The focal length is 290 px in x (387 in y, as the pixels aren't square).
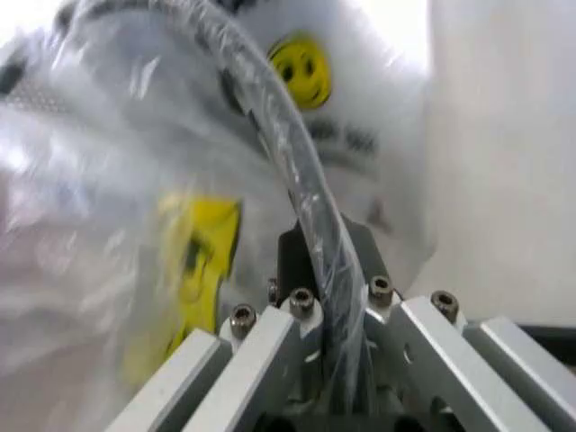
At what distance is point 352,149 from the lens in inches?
12.54

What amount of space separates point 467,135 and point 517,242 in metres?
0.129

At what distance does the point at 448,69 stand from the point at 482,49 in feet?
0.104

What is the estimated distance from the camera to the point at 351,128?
30.6 cm

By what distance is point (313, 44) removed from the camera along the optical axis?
30.7 centimetres

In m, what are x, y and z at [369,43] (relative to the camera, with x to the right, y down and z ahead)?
(0.072, -0.115, 0.250)

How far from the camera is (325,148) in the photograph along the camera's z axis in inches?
14.39

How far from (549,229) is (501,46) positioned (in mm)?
179

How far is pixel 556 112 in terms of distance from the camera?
0.292 m

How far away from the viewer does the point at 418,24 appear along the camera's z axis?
22.1 cm

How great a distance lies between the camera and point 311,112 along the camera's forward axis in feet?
1.164

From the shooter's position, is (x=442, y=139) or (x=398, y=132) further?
(x=442, y=139)

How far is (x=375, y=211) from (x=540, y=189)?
189 millimetres

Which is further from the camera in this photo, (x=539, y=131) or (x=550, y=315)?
(x=550, y=315)

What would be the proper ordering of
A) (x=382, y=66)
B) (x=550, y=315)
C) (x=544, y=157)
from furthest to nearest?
(x=550, y=315)
(x=544, y=157)
(x=382, y=66)

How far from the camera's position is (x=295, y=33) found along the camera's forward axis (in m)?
0.321

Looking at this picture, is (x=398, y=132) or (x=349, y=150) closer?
(x=398, y=132)

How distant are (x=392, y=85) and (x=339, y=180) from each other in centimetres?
13.3

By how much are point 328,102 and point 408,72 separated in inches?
4.13

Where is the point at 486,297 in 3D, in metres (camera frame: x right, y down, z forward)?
(0.282, 0.081, 0.406)

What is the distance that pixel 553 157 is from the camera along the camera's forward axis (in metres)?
0.309

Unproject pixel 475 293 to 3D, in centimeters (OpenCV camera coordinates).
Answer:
(26.8, 7.7, 40.9)

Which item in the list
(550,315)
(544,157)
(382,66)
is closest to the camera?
(382,66)
